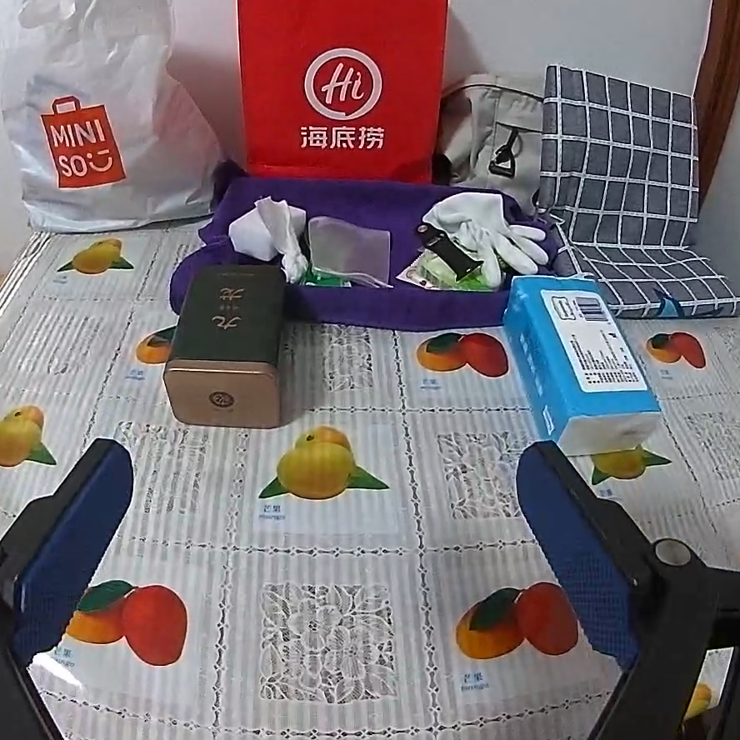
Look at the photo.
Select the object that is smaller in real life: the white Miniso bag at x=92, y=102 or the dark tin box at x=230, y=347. the dark tin box
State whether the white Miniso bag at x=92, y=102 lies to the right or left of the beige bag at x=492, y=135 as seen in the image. left
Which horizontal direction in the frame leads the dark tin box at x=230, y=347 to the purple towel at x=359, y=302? right
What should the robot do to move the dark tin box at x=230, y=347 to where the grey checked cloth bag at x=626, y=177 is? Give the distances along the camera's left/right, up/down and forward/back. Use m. right 0.439 metres; up 0.189 metres; forward 0.188 metres
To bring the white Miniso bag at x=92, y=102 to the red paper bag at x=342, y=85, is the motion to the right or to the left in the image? right
